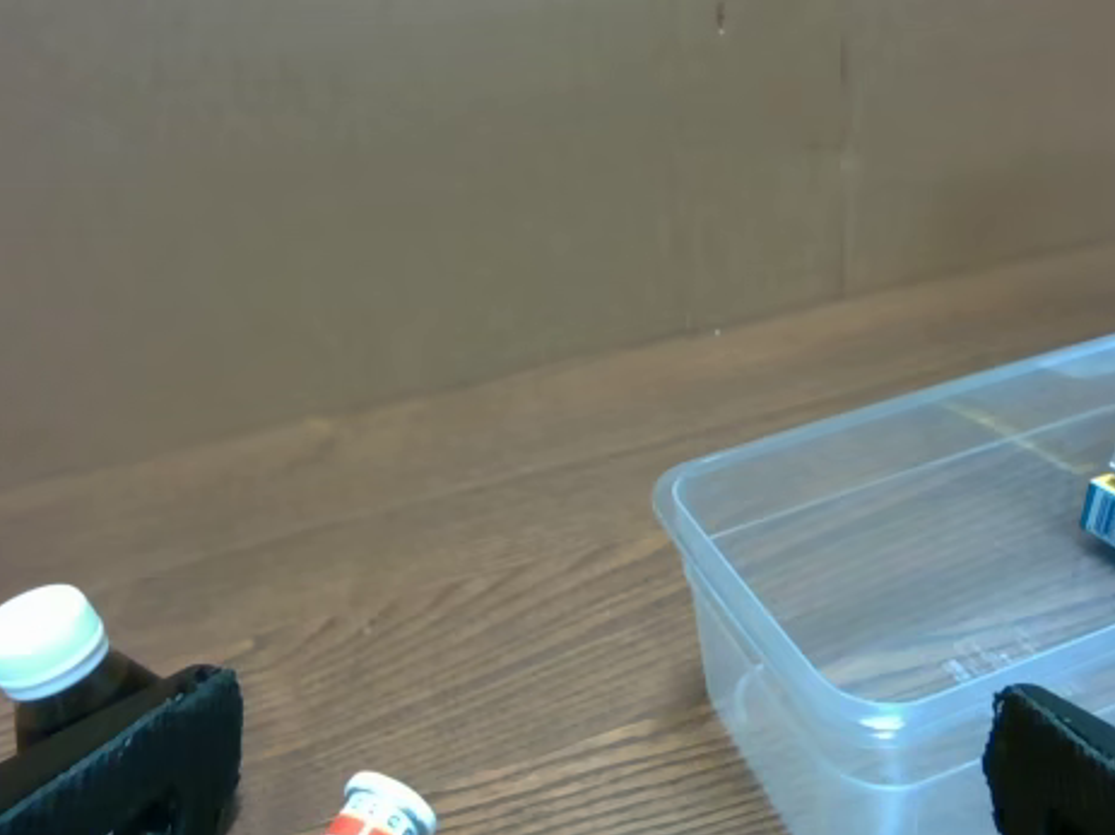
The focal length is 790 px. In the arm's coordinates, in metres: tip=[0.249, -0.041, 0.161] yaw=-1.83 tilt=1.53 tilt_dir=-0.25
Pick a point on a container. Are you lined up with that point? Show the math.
Container: at (906, 585)
Going straight down, the gripper lands: below the picture
Gap right in the picture ≈ 0.114 m
Gap up in the picture ≈ 0.210 m
Picture right, in the arm's axes = (cos(yaw), sin(yaw)) = (cos(-1.83), sin(-1.83)) = (-0.256, -0.967)
Picture up, in the arm's axes = (-sin(yaw), cos(yaw)) = (0.967, -0.256)
Move = gap right · picture right + gap up · picture up = 0.114 · (-0.256, -0.967) + 0.210 · (0.967, -0.256) = (0.174, -0.164) m
New position = tip + move = (0.249, -0.041) + (0.174, -0.164) = (0.423, -0.205) m
Distance to move = √(0.174² + (-0.164)²) = 0.239 m
Lined up (within 0.02 m)? 0.239 ≥ 0.02, so no
